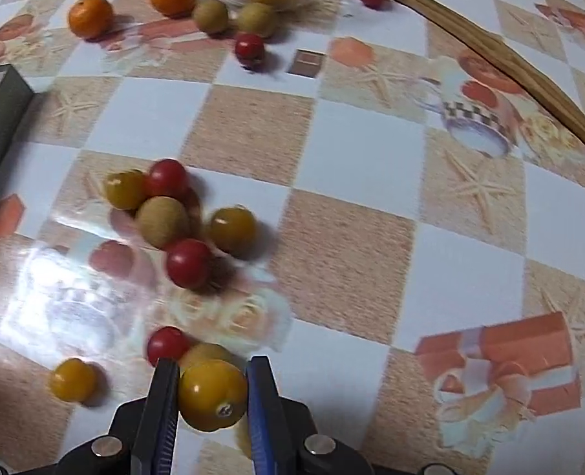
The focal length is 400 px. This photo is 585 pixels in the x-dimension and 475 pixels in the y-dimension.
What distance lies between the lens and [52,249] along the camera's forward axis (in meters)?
0.19

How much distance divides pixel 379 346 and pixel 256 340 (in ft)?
0.18

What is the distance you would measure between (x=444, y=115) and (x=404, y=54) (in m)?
0.06

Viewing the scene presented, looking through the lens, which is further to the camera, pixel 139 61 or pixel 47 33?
pixel 47 33

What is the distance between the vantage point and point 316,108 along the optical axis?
22.3 centimetres

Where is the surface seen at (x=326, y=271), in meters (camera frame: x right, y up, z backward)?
(0.016, -0.016, -0.185)

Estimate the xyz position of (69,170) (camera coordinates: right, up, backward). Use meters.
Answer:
(-0.133, 0.044, -0.211)

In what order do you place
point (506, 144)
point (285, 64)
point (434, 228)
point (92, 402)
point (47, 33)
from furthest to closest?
1. point (47, 33)
2. point (285, 64)
3. point (506, 144)
4. point (434, 228)
5. point (92, 402)

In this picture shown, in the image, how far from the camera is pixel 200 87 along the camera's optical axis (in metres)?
0.23

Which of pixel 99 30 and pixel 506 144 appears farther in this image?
pixel 99 30

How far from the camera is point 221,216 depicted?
0.18 metres

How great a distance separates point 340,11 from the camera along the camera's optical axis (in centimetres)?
26.3

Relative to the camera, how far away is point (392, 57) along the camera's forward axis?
9.53 inches

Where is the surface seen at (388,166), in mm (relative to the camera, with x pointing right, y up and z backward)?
(52, 38, -208)

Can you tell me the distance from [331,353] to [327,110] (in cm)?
13.5

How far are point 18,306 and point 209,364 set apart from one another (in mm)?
145

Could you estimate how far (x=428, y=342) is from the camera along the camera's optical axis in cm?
17.1

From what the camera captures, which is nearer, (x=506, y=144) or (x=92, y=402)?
(x=92, y=402)

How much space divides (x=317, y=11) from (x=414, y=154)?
0.458 ft

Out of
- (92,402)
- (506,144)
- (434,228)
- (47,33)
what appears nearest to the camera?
(92,402)

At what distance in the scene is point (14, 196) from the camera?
0.674ft

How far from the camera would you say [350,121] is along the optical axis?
0.22 meters

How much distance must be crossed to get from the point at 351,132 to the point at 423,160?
0.138 ft
